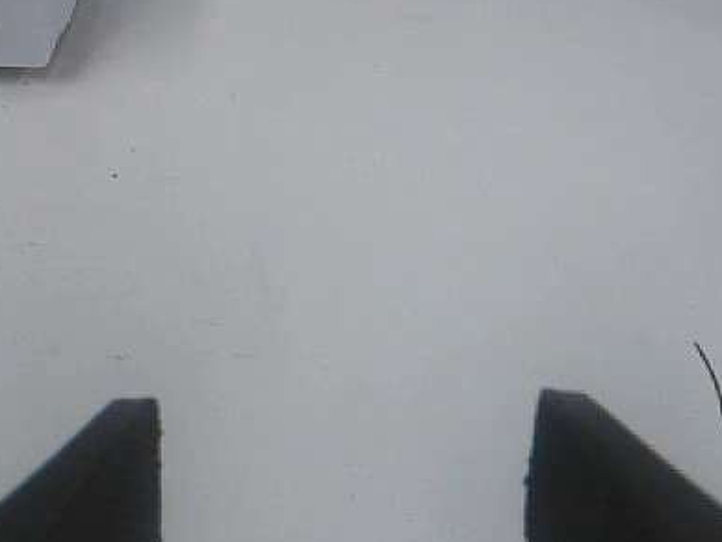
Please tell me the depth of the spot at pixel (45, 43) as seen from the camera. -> 489mm
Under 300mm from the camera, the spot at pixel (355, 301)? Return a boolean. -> false
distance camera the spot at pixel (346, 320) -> 437mm
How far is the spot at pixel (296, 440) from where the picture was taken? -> 399mm
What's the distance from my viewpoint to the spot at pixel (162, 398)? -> 408mm
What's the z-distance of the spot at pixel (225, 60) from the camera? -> 545mm
